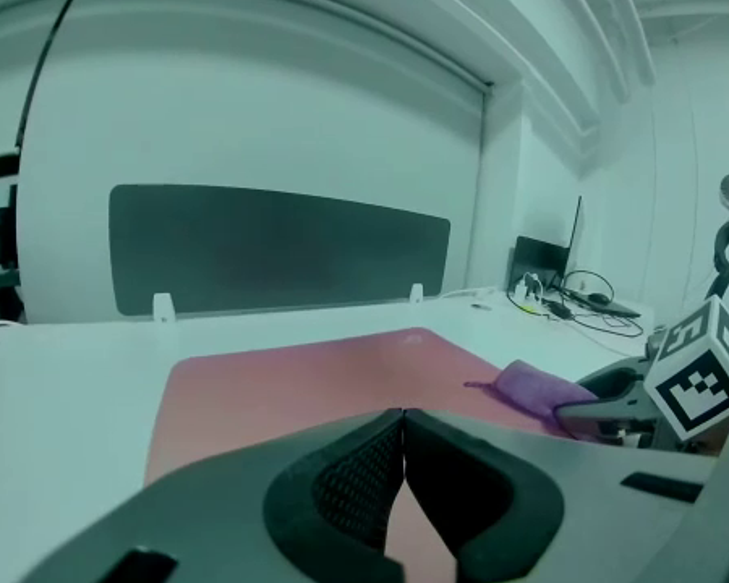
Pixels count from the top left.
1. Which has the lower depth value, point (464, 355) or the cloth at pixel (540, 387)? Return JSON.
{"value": "cloth at pixel (540, 387)"}
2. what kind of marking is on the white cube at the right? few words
black and white square fiducial markers
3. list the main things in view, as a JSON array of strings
["white table", "pink mat", "purple cloth item", "dark grey divider panel", "robot grippers", "cube with black and white markers", "cables", "black screen-like device"]
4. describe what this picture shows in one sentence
A gripper's view over a white table with a pink mat, where a second gripper on the right is at a purple cloth item, with a dark divider panel and some cabled electronics behind.
